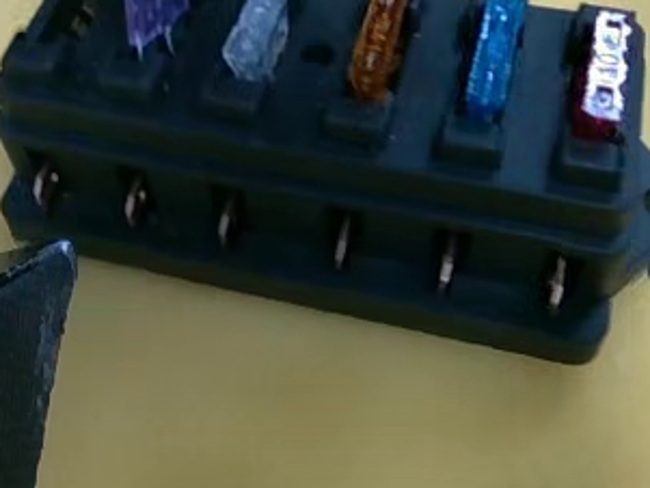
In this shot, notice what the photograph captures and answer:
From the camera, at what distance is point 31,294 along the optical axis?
3.51 inches

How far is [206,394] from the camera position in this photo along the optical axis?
0.13 metres

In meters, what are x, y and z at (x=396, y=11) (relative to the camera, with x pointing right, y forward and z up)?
(0.010, 0.126, 0.034)

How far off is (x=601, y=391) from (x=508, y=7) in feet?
0.19

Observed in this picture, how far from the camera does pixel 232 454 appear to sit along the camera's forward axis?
124 mm

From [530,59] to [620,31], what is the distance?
13 mm

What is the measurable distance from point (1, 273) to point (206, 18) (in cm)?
6.0

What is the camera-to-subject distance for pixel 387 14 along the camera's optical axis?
126 millimetres

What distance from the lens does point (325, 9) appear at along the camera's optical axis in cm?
13.2

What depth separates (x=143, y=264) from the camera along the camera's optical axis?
0.14 meters

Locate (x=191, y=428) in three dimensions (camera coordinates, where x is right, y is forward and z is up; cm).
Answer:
(-2.0, 12.6, -2.6)

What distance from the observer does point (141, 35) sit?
0.389ft

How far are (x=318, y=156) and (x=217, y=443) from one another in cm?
4.4

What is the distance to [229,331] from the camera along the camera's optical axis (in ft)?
0.44

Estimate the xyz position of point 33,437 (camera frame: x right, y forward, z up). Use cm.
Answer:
(-3.0, 8.7, -2.0)

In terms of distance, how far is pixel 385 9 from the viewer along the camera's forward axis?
0.13m

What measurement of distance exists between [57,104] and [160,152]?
1.6cm
